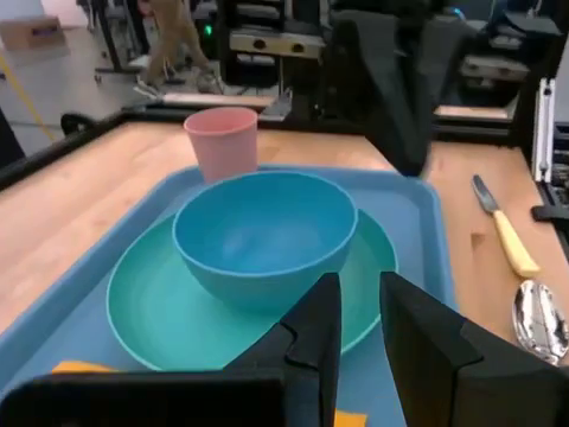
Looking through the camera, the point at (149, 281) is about 0.37m away.
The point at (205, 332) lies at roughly 0.32m from the camera.
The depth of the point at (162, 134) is 0.73m.
